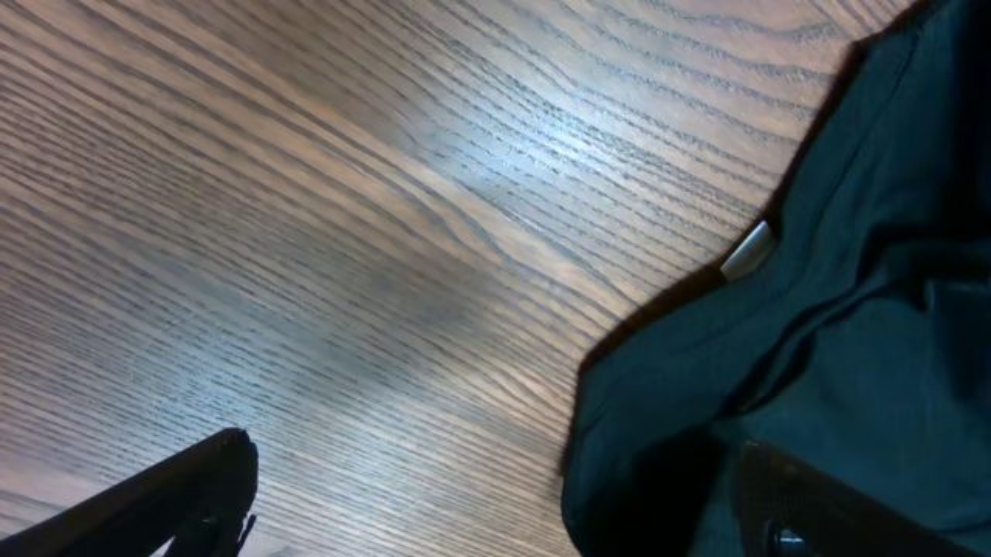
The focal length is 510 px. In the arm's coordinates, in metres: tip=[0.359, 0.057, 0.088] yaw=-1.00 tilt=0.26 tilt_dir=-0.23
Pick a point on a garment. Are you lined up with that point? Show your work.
Garment: at (836, 311)
Where the gripper would land: (447, 300)
Gap right in the picture ≈ 0.168 m
Gap up in the picture ≈ -0.012 m
Picture right, in the arm's axes = (cos(yaw), sin(yaw)) = (cos(-1.00), sin(-1.00)) = (0.540, -0.841)
Picture up, in the arm's axes = (-sin(yaw), cos(yaw)) = (0.841, 0.540)
Move = gap right × picture right + gap up × picture up = 0.168 × (0.540, -0.841) + (-0.012) × (0.841, 0.540) = (0.081, -0.148) m
Target = tip + move = (0.359, 0.057) + (0.081, -0.148) = (0.440, -0.091) m
Length of the move = √(0.081² + (-0.148)²) = 0.169 m
Lined up (within 0.02 m)? 0.169 ≥ 0.02, so no
